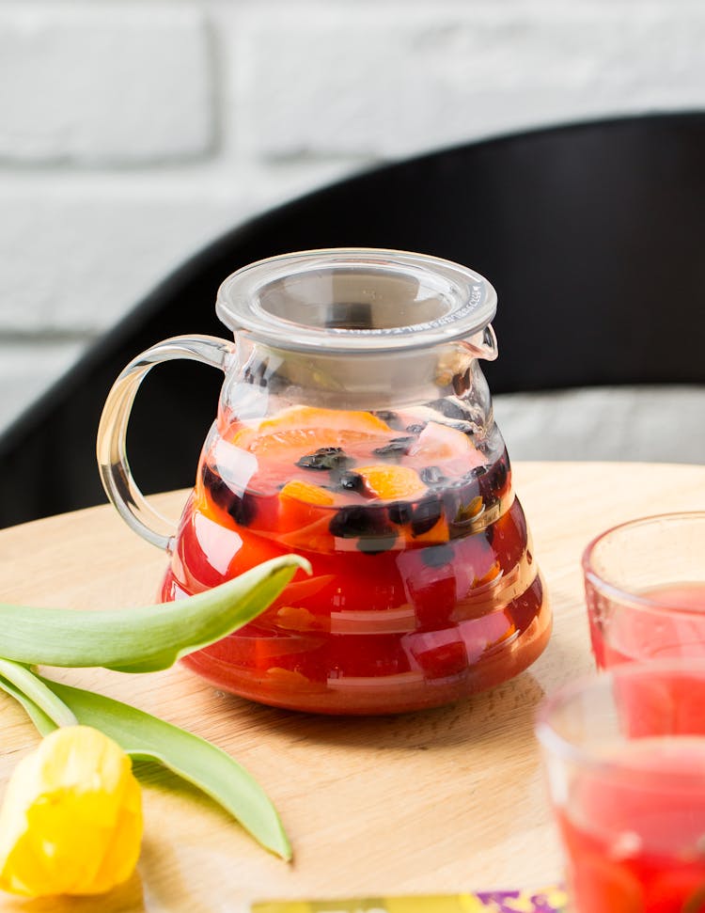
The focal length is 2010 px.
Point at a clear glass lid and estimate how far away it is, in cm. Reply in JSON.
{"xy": [355, 301], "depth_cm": 65.9}
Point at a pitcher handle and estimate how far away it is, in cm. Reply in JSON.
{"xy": [118, 430], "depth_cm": 66.6}
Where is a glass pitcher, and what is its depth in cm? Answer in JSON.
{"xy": [350, 486], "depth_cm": 59.5}
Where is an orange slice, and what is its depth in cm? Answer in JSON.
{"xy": [309, 431], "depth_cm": 61.0}
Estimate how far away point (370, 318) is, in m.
0.658
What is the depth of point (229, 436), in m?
0.629
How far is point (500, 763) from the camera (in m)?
0.601
